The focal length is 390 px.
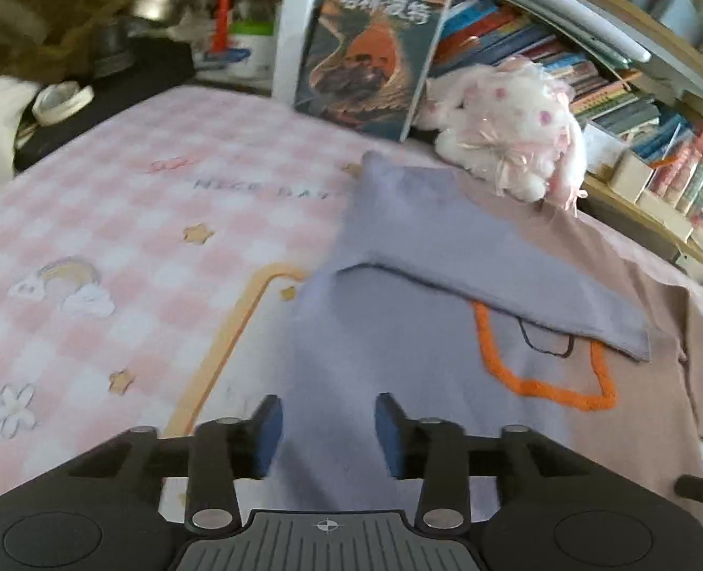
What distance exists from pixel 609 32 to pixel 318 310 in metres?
0.487

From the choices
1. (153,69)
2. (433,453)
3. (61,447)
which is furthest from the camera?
(153,69)

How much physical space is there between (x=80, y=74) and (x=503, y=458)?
623mm

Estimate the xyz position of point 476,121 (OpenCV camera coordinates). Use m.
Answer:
(0.155, -0.203, 0.441)

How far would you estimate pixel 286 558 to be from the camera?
4.8 cm

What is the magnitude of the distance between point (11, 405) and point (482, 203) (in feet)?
1.511

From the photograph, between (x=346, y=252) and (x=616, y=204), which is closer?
(x=346, y=252)

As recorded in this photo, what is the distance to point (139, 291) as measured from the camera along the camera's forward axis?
244 millimetres

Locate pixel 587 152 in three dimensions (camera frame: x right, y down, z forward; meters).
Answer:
(0.370, -0.212, 0.513)

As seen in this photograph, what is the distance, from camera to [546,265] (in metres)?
0.358

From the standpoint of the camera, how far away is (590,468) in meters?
0.068

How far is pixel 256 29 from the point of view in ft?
1.753

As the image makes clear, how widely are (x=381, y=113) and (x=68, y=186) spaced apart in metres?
0.375

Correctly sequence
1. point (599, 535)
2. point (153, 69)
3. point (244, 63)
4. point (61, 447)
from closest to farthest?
point (599, 535)
point (61, 447)
point (153, 69)
point (244, 63)

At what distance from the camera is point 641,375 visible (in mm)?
284

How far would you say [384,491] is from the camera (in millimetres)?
180

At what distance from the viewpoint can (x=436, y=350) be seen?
0.255 m

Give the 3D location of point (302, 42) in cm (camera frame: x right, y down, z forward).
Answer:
(-6.2, -34.1, 47.3)

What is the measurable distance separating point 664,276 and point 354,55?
0.541 metres

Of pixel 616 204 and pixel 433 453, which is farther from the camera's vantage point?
pixel 616 204

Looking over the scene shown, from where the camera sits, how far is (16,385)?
17.0cm

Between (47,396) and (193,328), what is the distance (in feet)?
0.346

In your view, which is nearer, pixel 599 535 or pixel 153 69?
pixel 599 535
